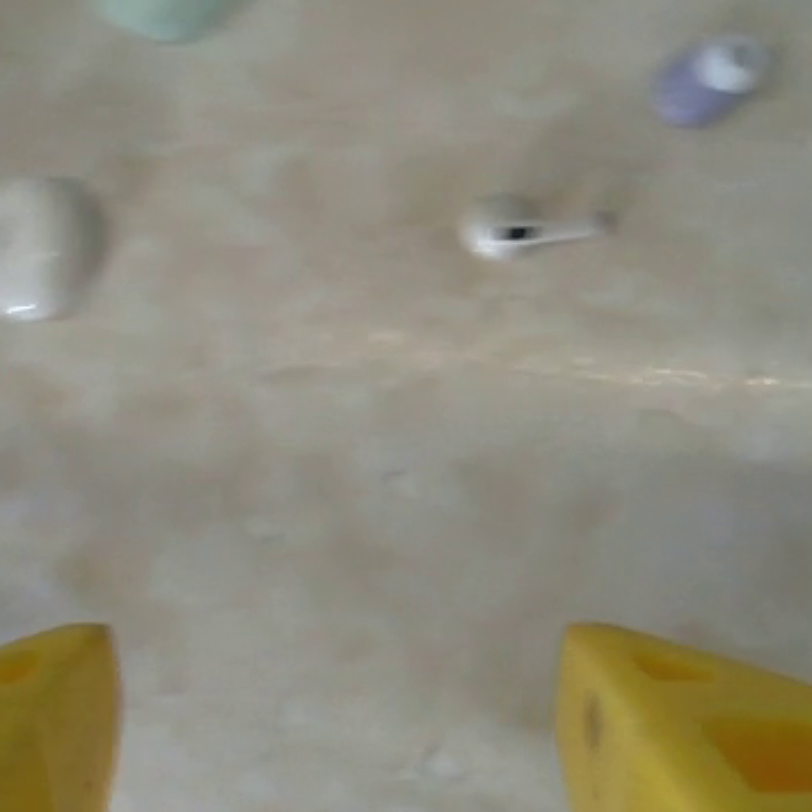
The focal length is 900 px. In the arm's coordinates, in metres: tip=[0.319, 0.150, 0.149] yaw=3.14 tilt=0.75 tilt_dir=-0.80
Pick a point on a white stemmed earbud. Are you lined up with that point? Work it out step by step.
White stemmed earbud: at (527, 229)
Where the gripper would land if lowered straight down: (655, 512)
Gap right in the picture: about -0.025 m
Gap up in the picture: about 0.067 m
Picture right, in the arm's axes = (cos(yaw), sin(yaw)) = (cos(3.14), sin(3.14)) = (-1.000, 0.002)
Picture up, in the arm's axes = (-sin(yaw), cos(yaw)) = (-0.002, -1.000)
Move = gap right * picture right + gap up * picture up = -0.025 * (-1.000, 0.002) + 0.067 * (-0.002, -1.000) = (0.025, -0.067) m
New position = tip + move = (0.319, 0.150) + (0.025, -0.067) = (0.344, 0.083) m
Length of the move = sqrt(0.025^2 + (-0.067)^2) = 0.072 m
Lined up (within 0.02 m)? 0.072 >= 0.02, so no
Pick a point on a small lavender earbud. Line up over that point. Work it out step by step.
Small lavender earbud: at (710, 76)
Where the gripper would land if lowered straight down: (655, 512)
Gap right in the picture: about 0.019 m
Gap up in the picture: about 0.093 m
Picture right, in the arm's axes = (cos(yaw), sin(yaw)) = (cos(3.14), sin(3.14)) = (-1.000, 0.002)
Picture up, in the arm's axes = (-sin(yaw), cos(yaw)) = (-0.002, -1.000)
Move = gap right * picture right + gap up * picture up = 0.019 * (-1.000, 0.002) + 0.093 * (-0.002, -1.000) = (-0.019, -0.093) m
New position = tip + move = (0.319, 0.150) + (-0.019, -0.093) = (0.300, 0.057) m
Length of the move = sqrt((-0.019)^2 + (-0.093)^2) = 0.095 m
Lined up before the move (within 0.02 m)? 0.095 >= 0.02, so no
